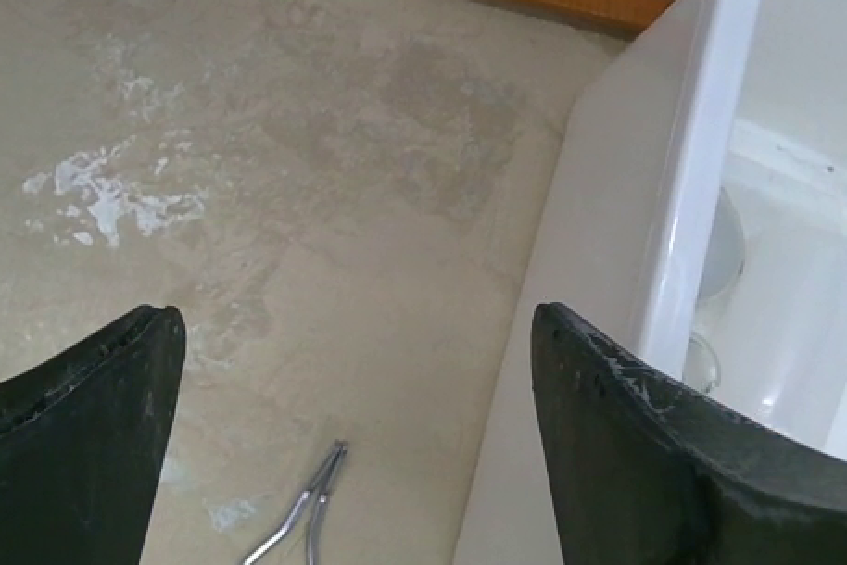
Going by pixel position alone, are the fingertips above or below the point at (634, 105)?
Below

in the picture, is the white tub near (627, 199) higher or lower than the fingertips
Higher

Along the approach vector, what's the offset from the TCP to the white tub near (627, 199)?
10.1 cm

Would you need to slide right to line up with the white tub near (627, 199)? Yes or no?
Yes

